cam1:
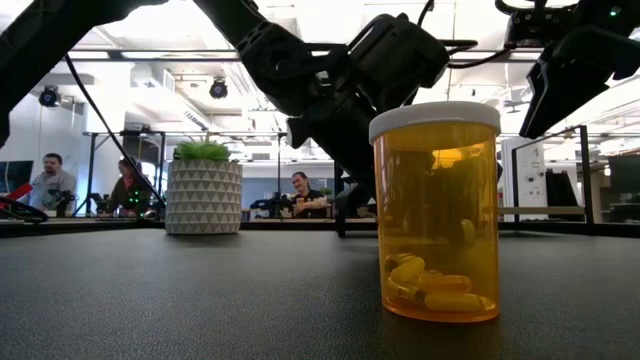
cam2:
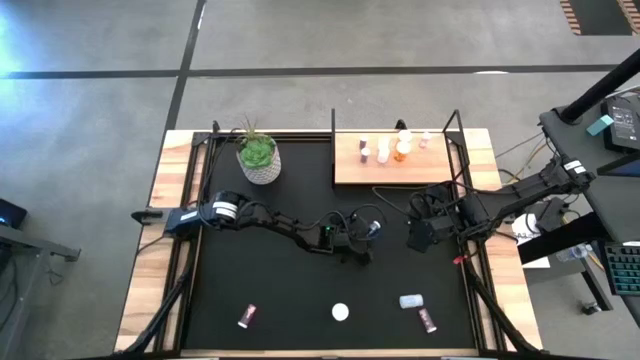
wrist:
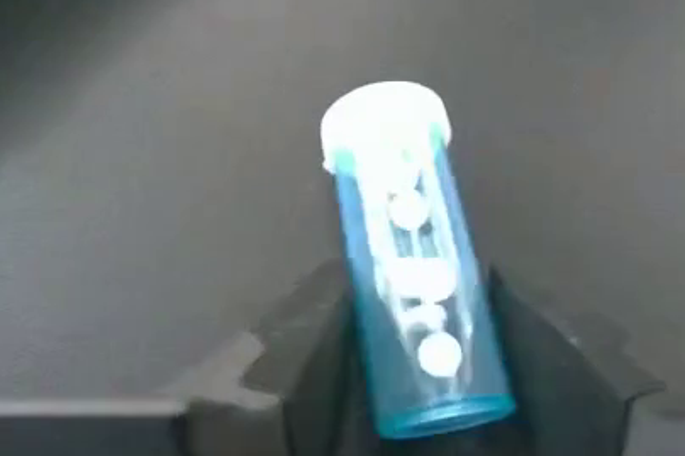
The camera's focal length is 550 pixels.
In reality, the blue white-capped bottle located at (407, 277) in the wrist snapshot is 0.022 m wide.
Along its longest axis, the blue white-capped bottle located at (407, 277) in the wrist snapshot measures 0.067 m.
